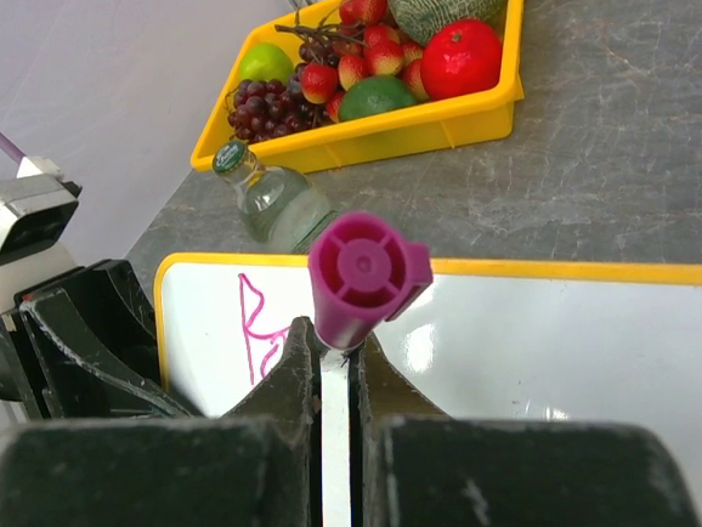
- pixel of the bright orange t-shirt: bright orange t-shirt not found
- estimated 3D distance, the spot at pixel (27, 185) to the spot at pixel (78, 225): 0.472 metres
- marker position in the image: (364, 273)
